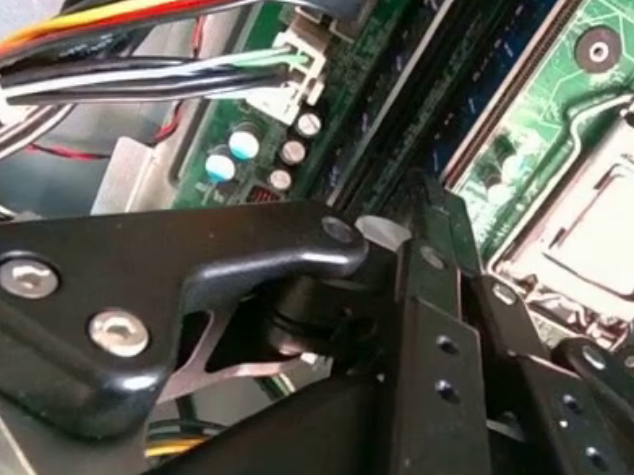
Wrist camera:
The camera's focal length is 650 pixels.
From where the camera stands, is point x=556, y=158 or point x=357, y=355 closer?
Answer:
point x=357, y=355
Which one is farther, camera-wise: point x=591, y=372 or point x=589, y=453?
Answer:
point x=591, y=372
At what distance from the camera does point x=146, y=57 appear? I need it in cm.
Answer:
approximately 12.5 centimetres
